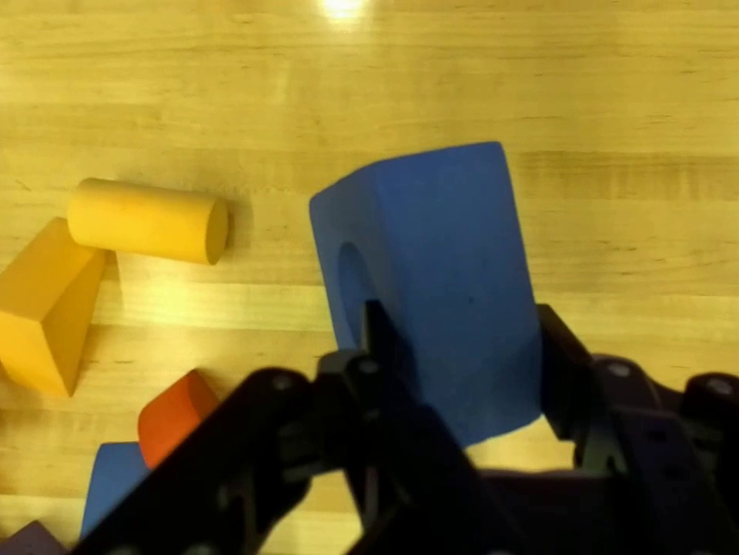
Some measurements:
### In the wrist camera image, which vertical direction is the orange wedge seen at <41, 304> from the red half-round block seen at <172, 415>? Select down or up.
1) down
2) up
2

### Across the image, toward the orange wedge seen at <41, 304>, which way does the red half-round block seen at <172, 415> need to go? Left or right?
1) left
2) right
1

### With fingers that open to 2 centimeters, is the orange cylinder seen at <145, 221> too wide for the gripper to close around it?
1) No
2) Yes
2

### In which horizontal direction must the orange cylinder seen at <145, 221> be translated to be centred in the frame?
1) right
2) left
1

